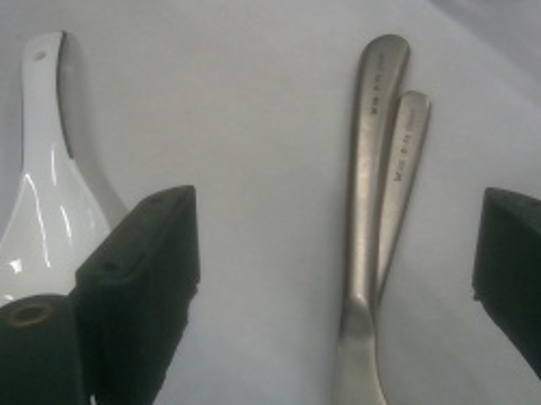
For the white spoon near <48, 218> and the spot at <343, 317>, whose distance to the camera is larger? Reply in plain English. The more distant is the white spoon near <48, 218>.
Tell me which of the spot at <356, 354> and the steel handles near <373, 175> is more distant from the lens. Reply in plain English. Looks like the steel handles near <373, 175>.
Is the spot at <9, 197> nearer the camera than the spot at <242, 347>, or is it the reverse? Reply in plain English. The spot at <242, 347>, it seems.
Estimate depth: the spot at <378, 130>. [centimeters] Reply in plain English. Approximately 16.4 cm.
